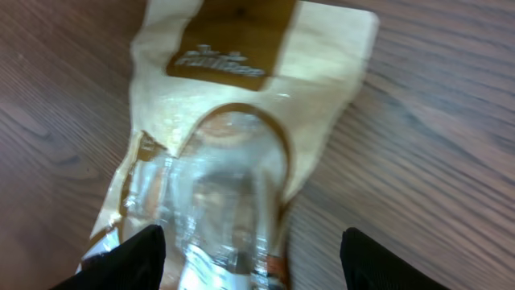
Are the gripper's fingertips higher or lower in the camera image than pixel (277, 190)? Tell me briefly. The gripper's fingertips are lower in the camera image.
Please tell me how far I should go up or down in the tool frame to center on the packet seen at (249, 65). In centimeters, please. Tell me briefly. 5.0 centimetres up relative to the gripper axis.
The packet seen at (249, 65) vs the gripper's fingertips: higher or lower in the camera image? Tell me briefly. In the camera image, the packet seen at (249, 65) appears higher than the gripper's fingertips.
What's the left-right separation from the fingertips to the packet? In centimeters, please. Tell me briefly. 0.3 centimetres to the left, more or less.
